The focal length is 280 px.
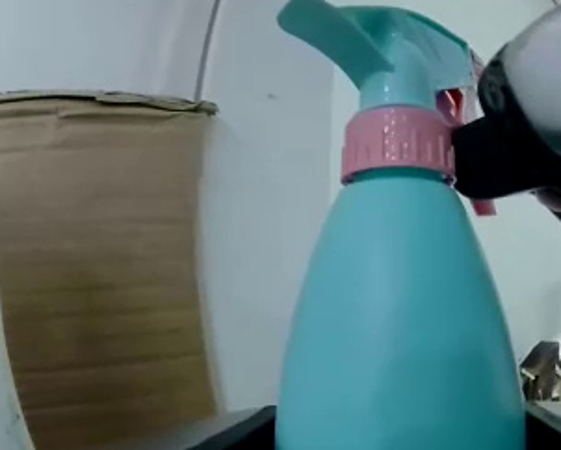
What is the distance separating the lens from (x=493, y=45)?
0.66 meters

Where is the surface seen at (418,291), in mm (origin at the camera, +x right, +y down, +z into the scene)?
(31, 15, 57)

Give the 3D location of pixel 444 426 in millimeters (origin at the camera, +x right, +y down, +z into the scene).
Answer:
(32, 45, 44)

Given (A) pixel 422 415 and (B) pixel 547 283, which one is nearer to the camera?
(A) pixel 422 415

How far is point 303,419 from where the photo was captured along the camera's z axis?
0.207 ft

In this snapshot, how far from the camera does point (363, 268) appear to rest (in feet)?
0.21

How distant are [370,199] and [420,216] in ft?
0.05

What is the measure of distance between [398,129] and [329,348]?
0.06 meters

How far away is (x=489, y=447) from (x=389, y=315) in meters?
0.04

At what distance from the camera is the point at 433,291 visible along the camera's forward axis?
5.7 cm

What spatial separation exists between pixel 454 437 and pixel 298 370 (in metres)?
0.04

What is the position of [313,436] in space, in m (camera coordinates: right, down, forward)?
(0.004, 0.052, 0.059)

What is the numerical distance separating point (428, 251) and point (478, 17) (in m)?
1.04

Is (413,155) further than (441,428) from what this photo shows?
Yes

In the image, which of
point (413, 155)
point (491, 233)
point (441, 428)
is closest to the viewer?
point (441, 428)

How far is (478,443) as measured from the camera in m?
0.04

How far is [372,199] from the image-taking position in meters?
0.07

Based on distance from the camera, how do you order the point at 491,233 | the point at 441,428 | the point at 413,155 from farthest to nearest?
the point at 491,233 → the point at 413,155 → the point at 441,428

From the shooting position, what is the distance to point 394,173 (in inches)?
2.88

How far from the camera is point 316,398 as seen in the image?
0.203ft

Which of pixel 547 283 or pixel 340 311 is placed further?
pixel 547 283

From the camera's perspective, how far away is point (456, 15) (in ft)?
1.99

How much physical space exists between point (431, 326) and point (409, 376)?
0.042 ft
